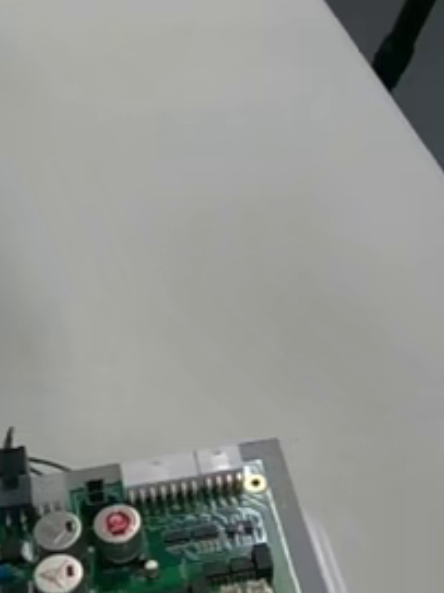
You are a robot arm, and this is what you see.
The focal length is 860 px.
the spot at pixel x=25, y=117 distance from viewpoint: 91.1 cm.
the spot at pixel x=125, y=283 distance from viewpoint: 69.7 cm.
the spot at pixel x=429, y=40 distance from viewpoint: 284.0 cm.
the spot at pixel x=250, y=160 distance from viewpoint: 84.3 cm.
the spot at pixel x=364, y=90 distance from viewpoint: 95.3 cm.
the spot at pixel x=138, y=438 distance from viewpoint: 56.4 cm.
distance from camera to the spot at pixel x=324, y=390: 60.0 cm.
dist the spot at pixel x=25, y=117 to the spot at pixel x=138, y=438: 46.3 cm.
